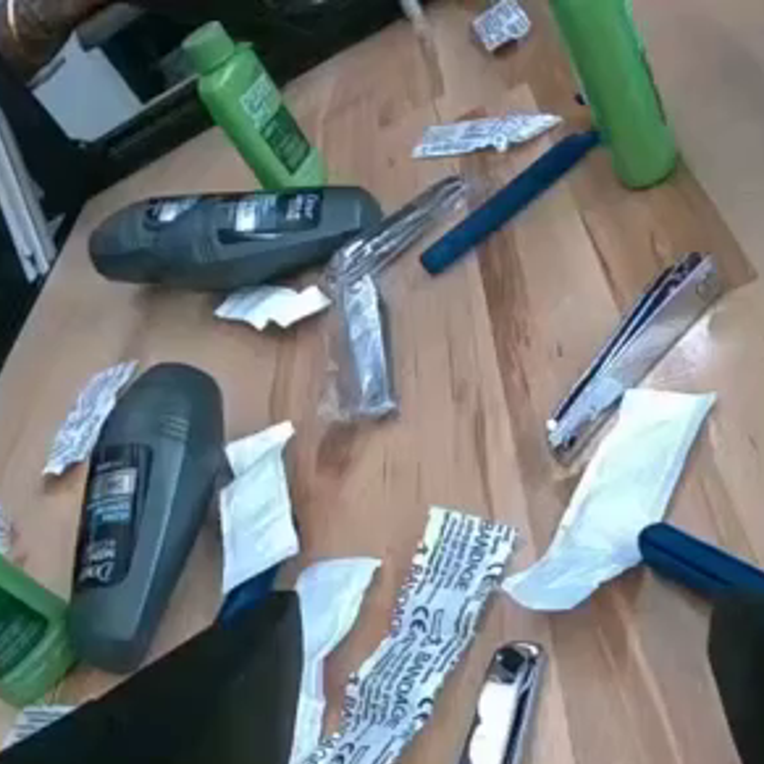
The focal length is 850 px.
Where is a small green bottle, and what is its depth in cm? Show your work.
Location: (599, 43)
Opposite edges: (587, 98), (649, 76)
Apparent span = √((649 − 587)² + (98 − 76)²) = 66 px
Physical span ≈ 2.2 cm
Distance = focal length × physical span ÷ apparent span = 850 × 2.2 ÷ 66 = 28.3 cm
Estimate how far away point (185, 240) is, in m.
0.413
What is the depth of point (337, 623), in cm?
24.9
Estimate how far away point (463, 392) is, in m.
0.295
